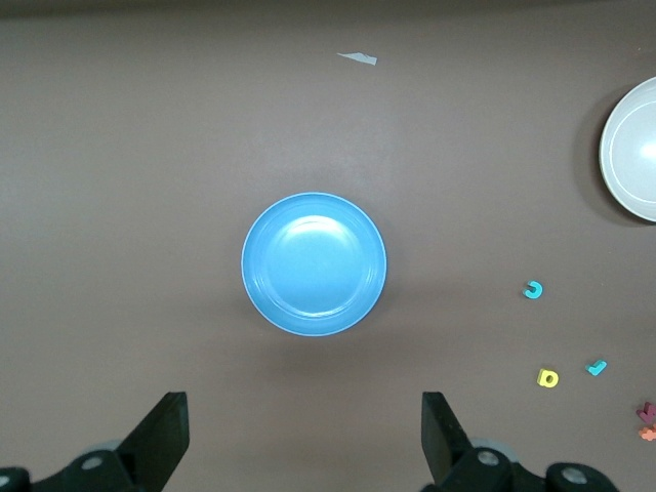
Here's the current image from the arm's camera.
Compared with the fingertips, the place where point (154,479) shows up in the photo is lower.
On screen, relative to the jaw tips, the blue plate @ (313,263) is higher.
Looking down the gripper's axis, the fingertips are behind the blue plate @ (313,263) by 39.8 cm.
